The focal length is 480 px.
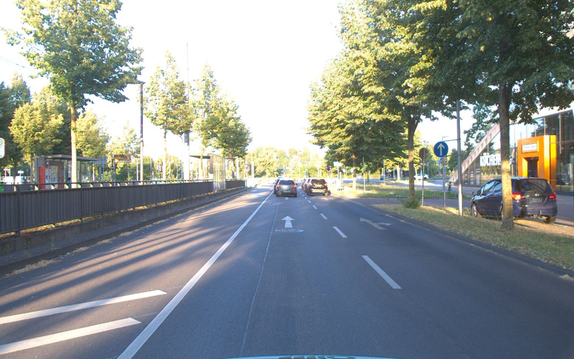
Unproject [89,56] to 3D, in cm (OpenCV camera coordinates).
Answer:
(-513, -291, 1227)

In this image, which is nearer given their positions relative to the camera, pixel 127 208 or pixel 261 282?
pixel 261 282

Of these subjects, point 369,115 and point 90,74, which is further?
point 369,115

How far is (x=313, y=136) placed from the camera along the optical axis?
45.2 m

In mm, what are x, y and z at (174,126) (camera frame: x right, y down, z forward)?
(-5616, -2296, 23176)

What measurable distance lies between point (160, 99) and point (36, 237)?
14.5 m

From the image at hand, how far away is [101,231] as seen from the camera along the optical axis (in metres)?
12.5

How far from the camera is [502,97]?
13113 millimetres

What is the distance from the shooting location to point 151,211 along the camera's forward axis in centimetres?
1782

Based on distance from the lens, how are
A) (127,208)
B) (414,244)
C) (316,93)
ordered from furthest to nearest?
(316,93) → (127,208) → (414,244)

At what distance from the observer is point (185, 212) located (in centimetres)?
2090

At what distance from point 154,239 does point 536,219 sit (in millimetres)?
14548

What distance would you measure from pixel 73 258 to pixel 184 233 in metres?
4.27

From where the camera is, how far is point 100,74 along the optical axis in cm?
1253

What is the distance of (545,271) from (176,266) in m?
6.40

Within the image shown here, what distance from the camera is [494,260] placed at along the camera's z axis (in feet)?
30.8

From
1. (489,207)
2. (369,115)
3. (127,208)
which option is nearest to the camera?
(127,208)

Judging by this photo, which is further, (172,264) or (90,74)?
(90,74)

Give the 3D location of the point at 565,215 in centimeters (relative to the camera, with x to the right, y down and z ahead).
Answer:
(1135, 154, 1999)

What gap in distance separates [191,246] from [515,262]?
6710mm

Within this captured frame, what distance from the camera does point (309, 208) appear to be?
2482cm

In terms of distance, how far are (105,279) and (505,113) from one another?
10.9 m

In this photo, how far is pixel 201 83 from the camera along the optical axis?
1105 inches
